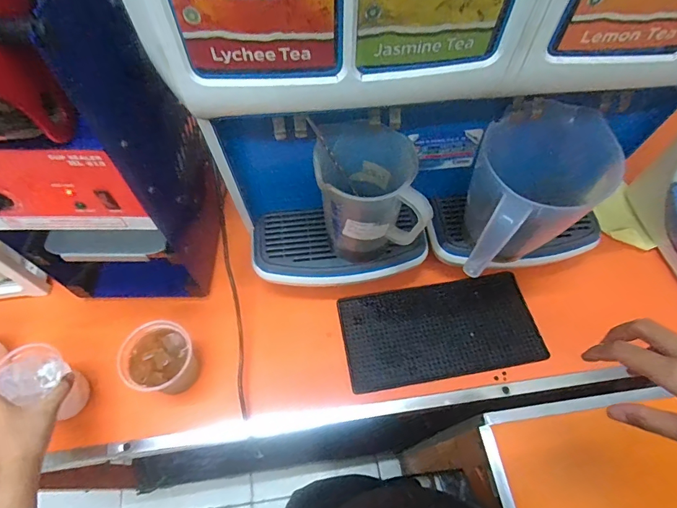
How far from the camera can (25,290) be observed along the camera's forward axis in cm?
62.4

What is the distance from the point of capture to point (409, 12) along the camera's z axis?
0.28 metres

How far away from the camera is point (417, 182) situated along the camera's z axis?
0.60 metres

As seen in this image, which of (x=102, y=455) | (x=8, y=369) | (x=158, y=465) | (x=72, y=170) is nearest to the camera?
(x=72, y=170)

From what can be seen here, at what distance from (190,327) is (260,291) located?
0.393 feet

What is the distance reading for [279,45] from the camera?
0.29 m

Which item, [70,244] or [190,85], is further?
[70,244]

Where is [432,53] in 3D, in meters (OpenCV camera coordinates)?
(0.071, -0.152, 0.305)

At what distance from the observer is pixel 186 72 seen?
298 millimetres

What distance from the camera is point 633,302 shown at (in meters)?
0.74

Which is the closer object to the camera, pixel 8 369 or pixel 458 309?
pixel 8 369

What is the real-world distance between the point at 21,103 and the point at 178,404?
1.468ft

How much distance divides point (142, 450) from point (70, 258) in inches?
10.95

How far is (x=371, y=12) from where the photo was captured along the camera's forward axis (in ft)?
0.89

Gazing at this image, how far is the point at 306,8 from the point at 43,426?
498 mm

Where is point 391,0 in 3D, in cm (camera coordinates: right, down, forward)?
(3.5, -16.8, 26.8)

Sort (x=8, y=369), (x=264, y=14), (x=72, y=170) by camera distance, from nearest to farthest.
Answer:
(x=264, y=14), (x=72, y=170), (x=8, y=369)

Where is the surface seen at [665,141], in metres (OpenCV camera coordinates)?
(0.506, -0.174, 0.623)

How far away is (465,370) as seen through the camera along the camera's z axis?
2.010ft

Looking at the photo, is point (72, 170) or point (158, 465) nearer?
point (72, 170)

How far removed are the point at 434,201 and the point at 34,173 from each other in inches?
19.13

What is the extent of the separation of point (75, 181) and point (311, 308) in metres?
0.36

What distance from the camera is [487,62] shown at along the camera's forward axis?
32.4 centimetres
